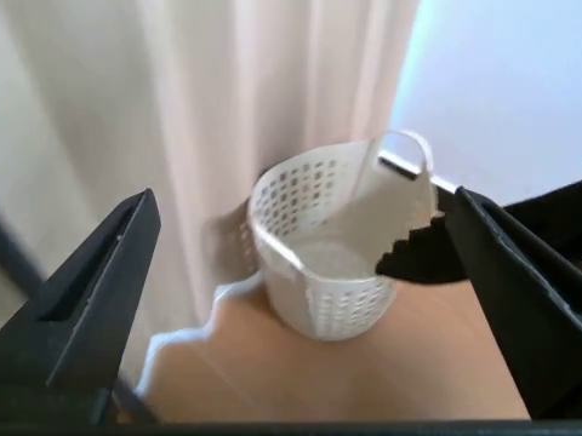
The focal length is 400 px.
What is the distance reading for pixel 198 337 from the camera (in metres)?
0.996

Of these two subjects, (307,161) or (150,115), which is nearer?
(150,115)

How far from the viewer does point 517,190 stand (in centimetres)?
109.3

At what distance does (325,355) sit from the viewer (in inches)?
38.26

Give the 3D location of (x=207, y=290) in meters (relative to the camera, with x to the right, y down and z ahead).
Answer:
(-0.203, 0.175, 0.967)

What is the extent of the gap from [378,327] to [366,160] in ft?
1.399

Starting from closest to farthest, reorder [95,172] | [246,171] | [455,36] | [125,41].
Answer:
[125,41] < [95,172] < [246,171] < [455,36]

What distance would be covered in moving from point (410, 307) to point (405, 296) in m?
0.034

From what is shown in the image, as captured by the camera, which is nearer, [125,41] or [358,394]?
[125,41]

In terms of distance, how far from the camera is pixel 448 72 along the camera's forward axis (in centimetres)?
103.8

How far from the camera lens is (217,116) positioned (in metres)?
0.691

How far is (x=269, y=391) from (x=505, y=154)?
84.6cm

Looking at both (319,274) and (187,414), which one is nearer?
(187,414)

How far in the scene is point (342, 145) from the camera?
0.979m

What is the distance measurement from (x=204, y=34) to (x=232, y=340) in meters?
0.711

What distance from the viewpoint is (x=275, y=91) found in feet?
2.572

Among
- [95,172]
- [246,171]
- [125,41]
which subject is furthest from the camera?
[246,171]

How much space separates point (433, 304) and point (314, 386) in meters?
0.393

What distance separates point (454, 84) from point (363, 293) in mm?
633

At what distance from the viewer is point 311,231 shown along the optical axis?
1.155 m

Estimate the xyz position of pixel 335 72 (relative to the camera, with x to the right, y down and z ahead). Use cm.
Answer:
(9.6, -32.0, 87.3)

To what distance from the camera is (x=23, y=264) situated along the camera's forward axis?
11.93 inches

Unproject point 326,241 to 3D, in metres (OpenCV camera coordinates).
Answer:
(0.104, 0.068, 1.171)
